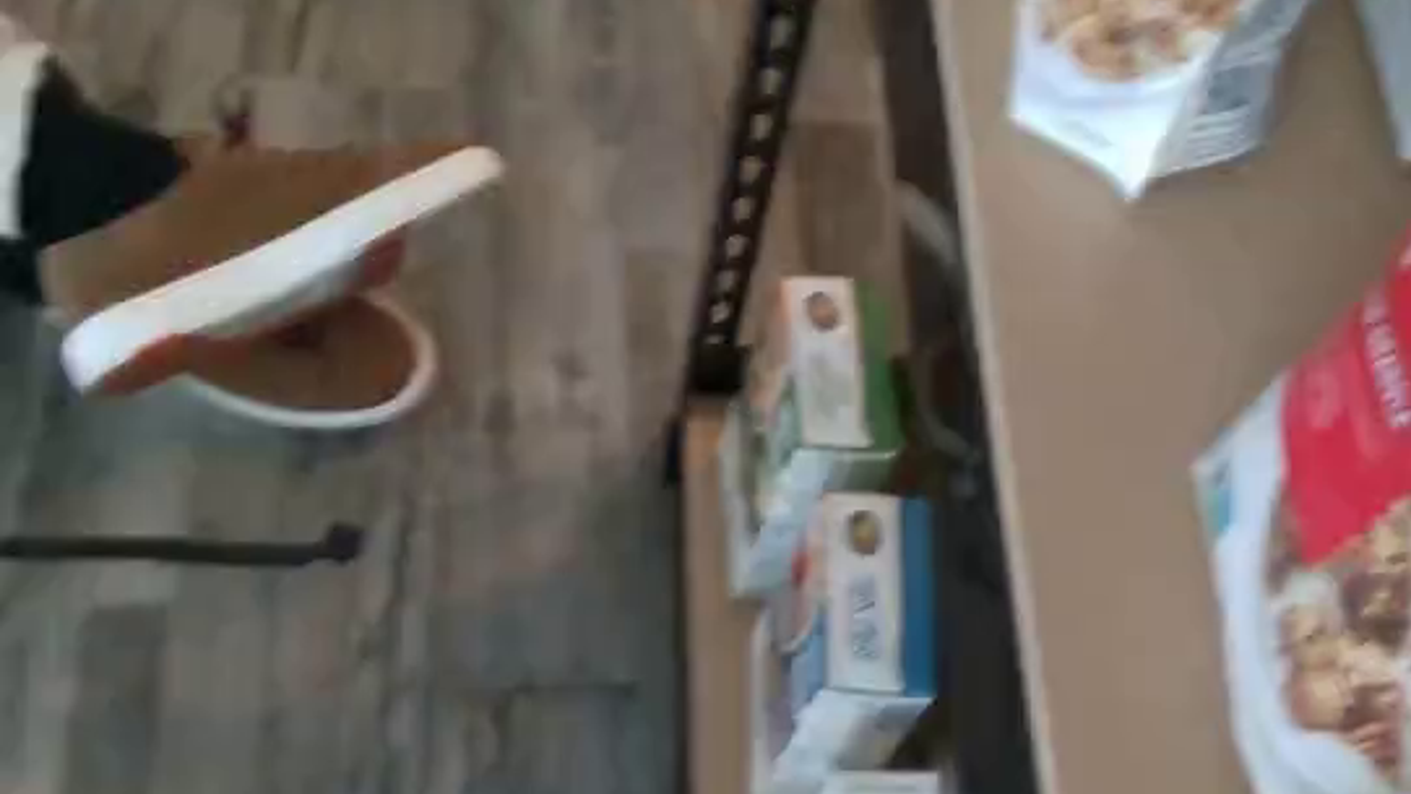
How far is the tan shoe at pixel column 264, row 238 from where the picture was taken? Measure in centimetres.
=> 105.5cm
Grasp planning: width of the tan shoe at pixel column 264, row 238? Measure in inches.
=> 4.6in
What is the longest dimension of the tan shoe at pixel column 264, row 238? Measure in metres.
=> 0.276m
